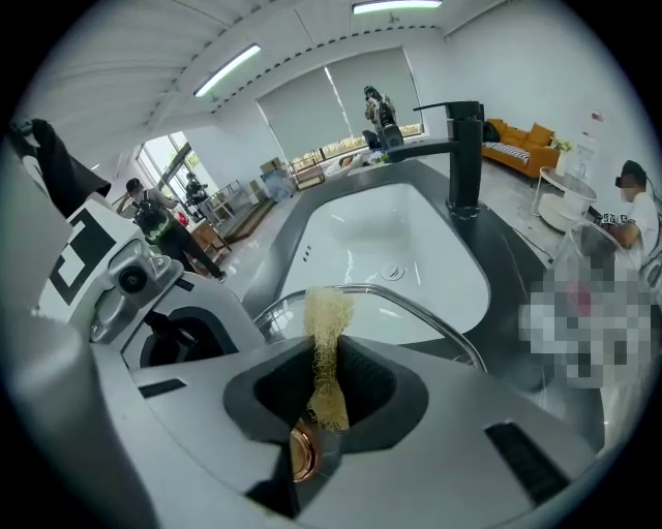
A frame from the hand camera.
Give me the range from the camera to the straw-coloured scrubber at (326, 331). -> Around 3.7 inches
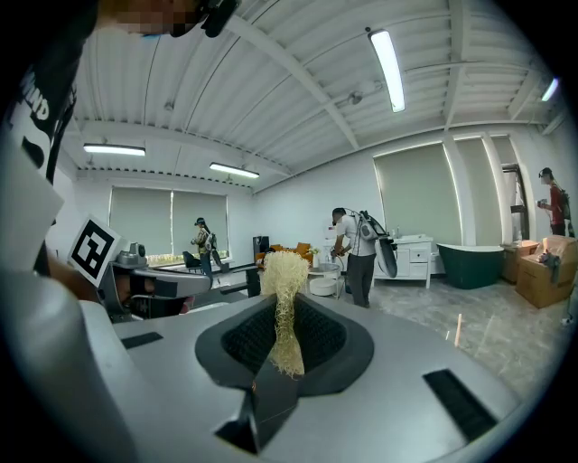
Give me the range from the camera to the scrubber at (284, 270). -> Around 4.1 inches
